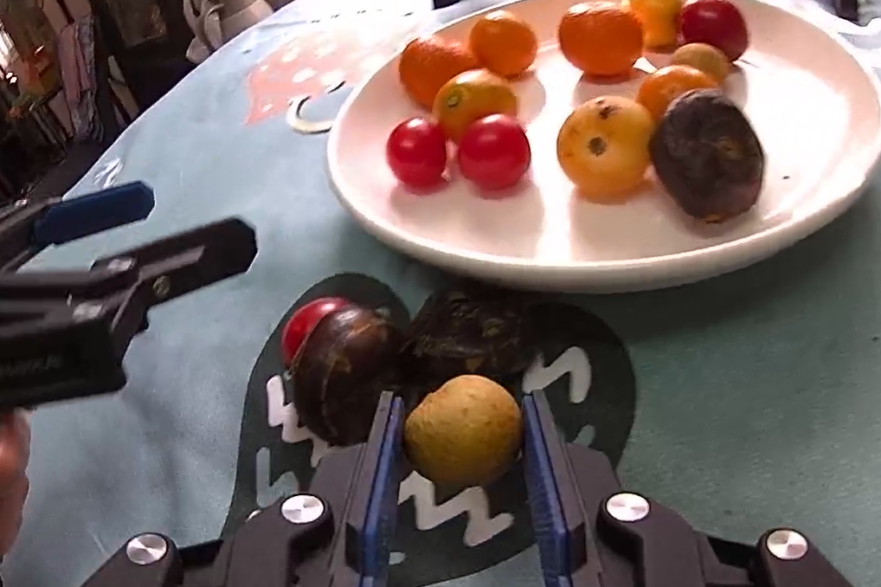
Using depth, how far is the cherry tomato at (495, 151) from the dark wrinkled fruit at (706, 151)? approximately 8.1 centimeters
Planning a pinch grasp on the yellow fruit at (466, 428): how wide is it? approximately 2.6 centimeters
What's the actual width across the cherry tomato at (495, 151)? approximately 2.8 centimeters
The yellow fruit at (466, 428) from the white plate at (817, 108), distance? approximately 21.4 centimeters
